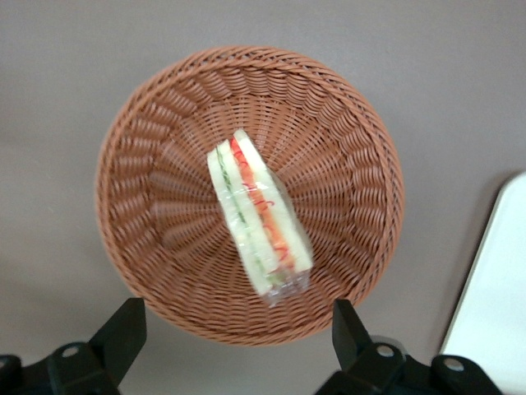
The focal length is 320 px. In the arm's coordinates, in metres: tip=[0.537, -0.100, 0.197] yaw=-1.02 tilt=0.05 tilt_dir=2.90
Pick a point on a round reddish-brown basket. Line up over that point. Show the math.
Round reddish-brown basket: pixel (149, 140)
Where the gripper would land: (253, 246)
Error right in the picture ≈ -0.108 m
Error up in the picture ≈ 0.082 m
Picture right, in the arm's axes = (cos(yaw), sin(yaw)) = (cos(-1.02), sin(-1.02)) = (0.523, -0.852)
Picture up, in the arm's axes = (-sin(yaw), cos(yaw)) = (0.852, 0.523)
Move = error right × picture right + error up × picture up = -0.108 × (0.523, -0.852) + 0.082 × (0.852, 0.523) = (0.013, 0.135) m
Goal = tip + move = (0.537, -0.100) + (0.013, 0.135) = (0.550, 0.035) m
Length of the move = √(0.013² + 0.135²) = 0.136 m
Lined up before moving (within 0.02 m)? 0.136 ≥ 0.02, so no
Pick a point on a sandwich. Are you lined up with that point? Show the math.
Sandwich: pixel (256, 212)
Where the gripper would land: (253, 246)
Error right in the picture ≈ 0.002 m
Error up in the picture ≈ 0.022 m
Picture right, in the arm's axes = (cos(yaw), sin(yaw)) = (cos(-1.02), sin(-1.02)) = (0.523, -0.852)
Picture up, in the arm's axes = (-sin(yaw), cos(yaw)) = (0.852, 0.523)
Move = error right × picture right + error up × picture up = 0.002 × (0.523, -0.852) + 0.022 × (0.852, 0.523) = (0.020, 0.010) m
Goal = tip + move = (0.537, -0.100) + (0.020, 0.010) = (0.557, -0.090) m
Length of the move = √(0.020² + 0.010²) = 0.022 m
Lined up (within 0.02 m)? 0.022 ≥ 0.02, so no
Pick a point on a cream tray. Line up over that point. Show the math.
Cream tray: pixel (499, 288)
Where the gripper would land: (253, 246)
Error right in the picture ≈ 0.279 m
Error up in the picture ≈ -0.093 m
Picture right, in the arm's axes = (cos(yaw), sin(yaw)) = (cos(-1.02), sin(-1.02)) = (0.523, -0.852)
Picture up, in the arm's axes = (-sin(yaw), cos(yaw)) = (0.852, 0.523)
Move = error right × picture right + error up × picture up = 0.279 × (0.523, -0.852) + (-0.093) × (0.852, 0.523) = (0.067, -0.286) m
Goal = tip + move = (0.537, -0.100) + (0.067, -0.286) = (0.604, -0.386) m
Length of the move = √(0.067² + (-0.286)²) = 0.294 m
Lined up before moving (within 0.02 m)? 0.294 ≥ 0.02, so no
